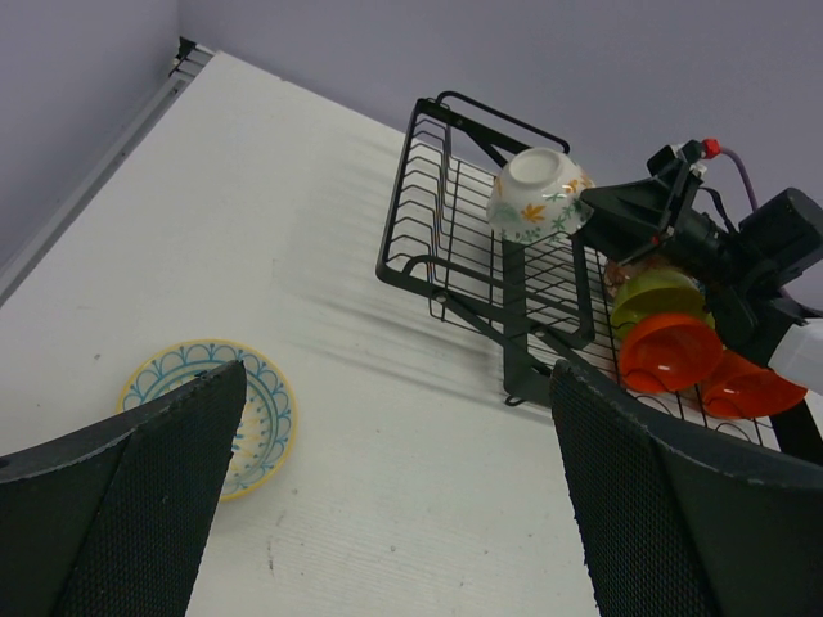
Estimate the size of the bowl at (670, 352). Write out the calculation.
Actual span ≈ 11.3 cm
Opposite edges: (620, 352), (722, 352)
Apparent span = 722 − 620 = 102 px
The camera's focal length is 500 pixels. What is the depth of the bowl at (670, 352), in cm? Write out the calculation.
Distance from the camera = focal length × actual span ÷ apparent span = 500 × 11.3 ÷ 102 = 55.4 cm
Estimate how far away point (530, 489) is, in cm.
48.8
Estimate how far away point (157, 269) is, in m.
0.462
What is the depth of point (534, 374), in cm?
48.0
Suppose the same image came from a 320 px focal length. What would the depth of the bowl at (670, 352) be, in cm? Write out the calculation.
Distance from the camera = focal length × actual span ÷ apparent span = 320 × 11.3 ÷ 102 = 35.5 cm
